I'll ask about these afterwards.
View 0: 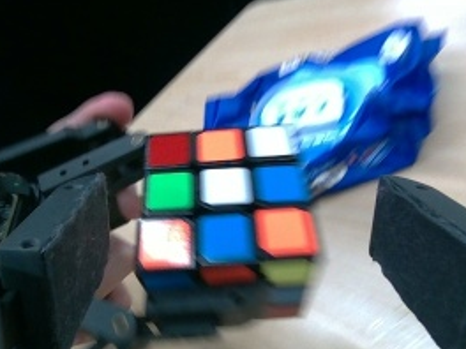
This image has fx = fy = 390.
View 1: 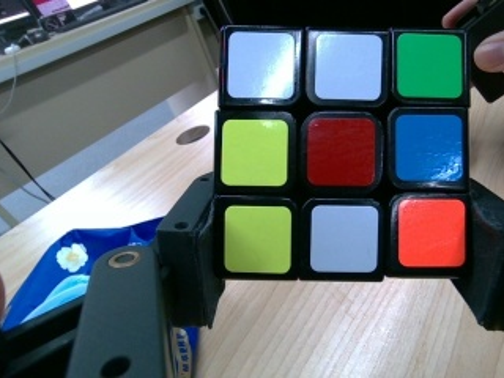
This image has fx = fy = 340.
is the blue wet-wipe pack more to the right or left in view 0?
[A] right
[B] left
A
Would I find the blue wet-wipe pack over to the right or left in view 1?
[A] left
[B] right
A
